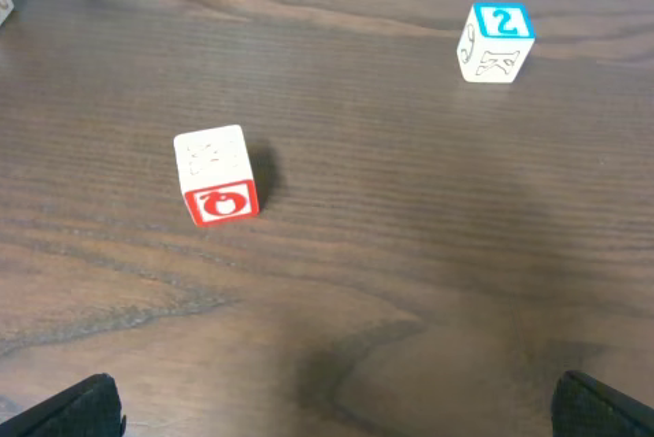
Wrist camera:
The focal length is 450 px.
[request] By how much should the gripper move forward to bring its tips level with the block at (495, 41)? [millimetres]
[reply] 184 millimeters.
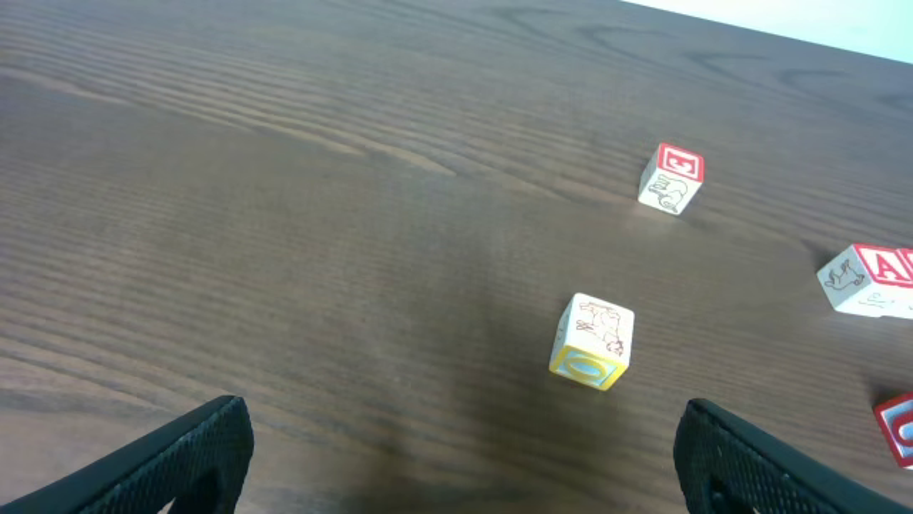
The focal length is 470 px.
[request] By how much should the gripper move forward to bring its tips level with the picture block at (866, 277)? [millimetres]
[reply] 160 millimeters.
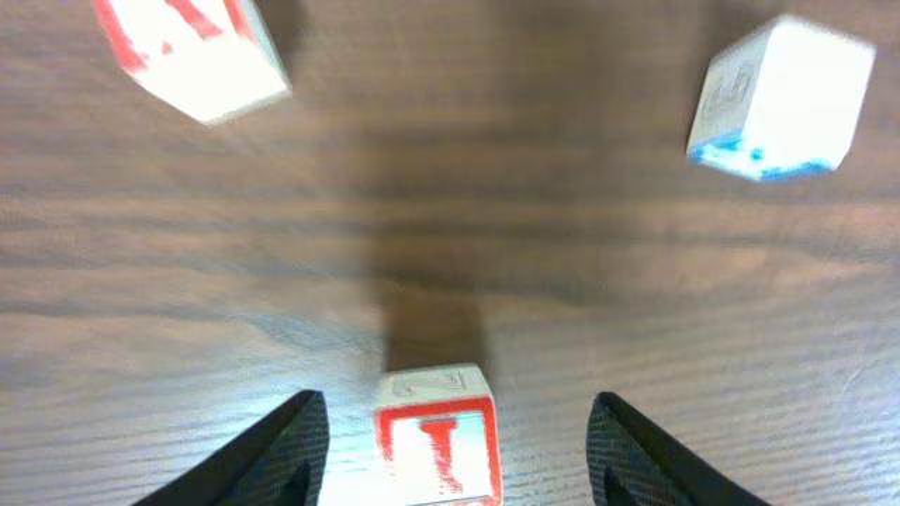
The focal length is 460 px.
[request] By how much should the gripper move forward to bring its tips level with the block at (785, 85)? [millimetres]
[reply] 56 millimeters.
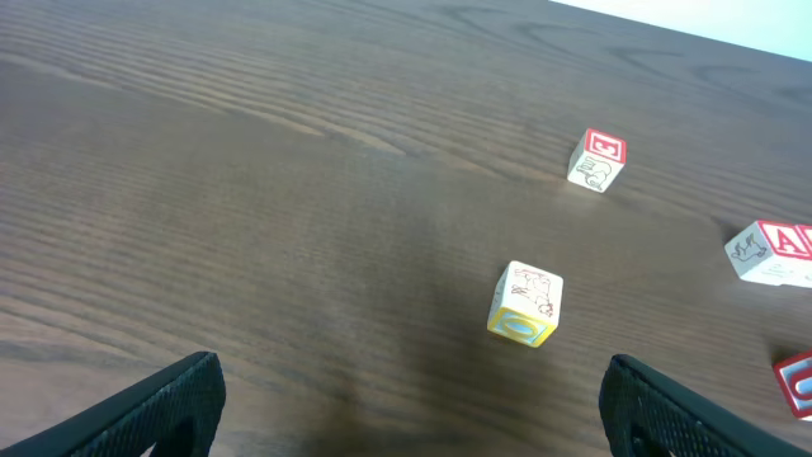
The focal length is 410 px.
[request] By how much should the gripper move forward to bring its tips level with the picture block at (768, 251)? [millimetres]
[reply] 160 millimeters.
